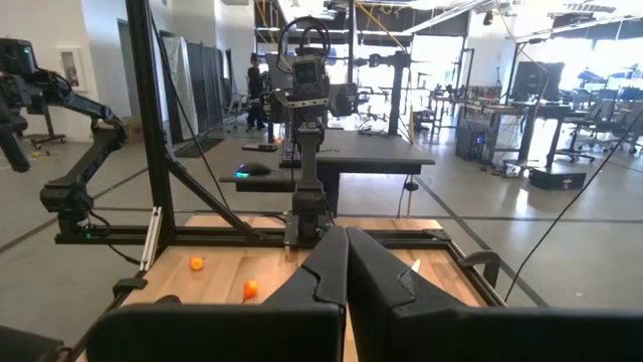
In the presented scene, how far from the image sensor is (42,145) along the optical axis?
4.869 metres

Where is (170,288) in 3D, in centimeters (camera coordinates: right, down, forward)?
(-30.9, 21.9, 67.5)

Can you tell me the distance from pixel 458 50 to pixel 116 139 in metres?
5.152

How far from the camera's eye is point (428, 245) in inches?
33.69

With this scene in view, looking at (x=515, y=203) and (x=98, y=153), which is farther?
(x=515, y=203)

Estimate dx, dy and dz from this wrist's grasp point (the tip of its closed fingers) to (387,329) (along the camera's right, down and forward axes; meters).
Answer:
(0.002, 0.009, -0.048)

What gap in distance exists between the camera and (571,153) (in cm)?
442.8

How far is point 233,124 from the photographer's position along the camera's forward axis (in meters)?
6.049

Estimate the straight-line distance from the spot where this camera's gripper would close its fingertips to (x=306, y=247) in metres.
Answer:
0.745

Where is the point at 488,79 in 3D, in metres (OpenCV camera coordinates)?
(2.544, -1.538, 4.851)

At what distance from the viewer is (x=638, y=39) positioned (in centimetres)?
427.2

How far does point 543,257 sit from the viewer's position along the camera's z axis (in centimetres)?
242.1

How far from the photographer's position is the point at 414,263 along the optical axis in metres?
0.787

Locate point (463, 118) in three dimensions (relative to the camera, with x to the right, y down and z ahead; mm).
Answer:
(2192, -976, 4918)

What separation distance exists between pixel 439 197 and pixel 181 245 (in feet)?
10.367

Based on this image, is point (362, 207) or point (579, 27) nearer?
point (362, 207)

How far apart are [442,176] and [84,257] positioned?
149.92 inches

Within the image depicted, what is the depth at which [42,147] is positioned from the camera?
478.6cm

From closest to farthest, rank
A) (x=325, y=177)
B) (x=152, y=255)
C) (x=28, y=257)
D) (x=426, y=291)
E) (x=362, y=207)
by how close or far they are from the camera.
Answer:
(x=426, y=291) < (x=152, y=255) < (x=325, y=177) < (x=28, y=257) < (x=362, y=207)

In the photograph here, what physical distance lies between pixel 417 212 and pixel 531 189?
1.717 meters

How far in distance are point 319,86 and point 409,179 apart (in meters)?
0.972

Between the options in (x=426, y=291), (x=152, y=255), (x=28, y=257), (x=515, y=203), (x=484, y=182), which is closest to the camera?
(x=426, y=291)

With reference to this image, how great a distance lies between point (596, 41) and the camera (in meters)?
4.478

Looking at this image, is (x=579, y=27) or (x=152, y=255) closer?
(x=152, y=255)

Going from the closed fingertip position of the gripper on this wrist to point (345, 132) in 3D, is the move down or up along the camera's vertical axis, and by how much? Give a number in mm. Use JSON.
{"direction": "up", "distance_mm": 273}

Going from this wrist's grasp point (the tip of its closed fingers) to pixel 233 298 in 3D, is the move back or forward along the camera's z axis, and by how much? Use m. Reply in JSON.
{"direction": "forward", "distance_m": 0.544}

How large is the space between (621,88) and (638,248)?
302.8 cm
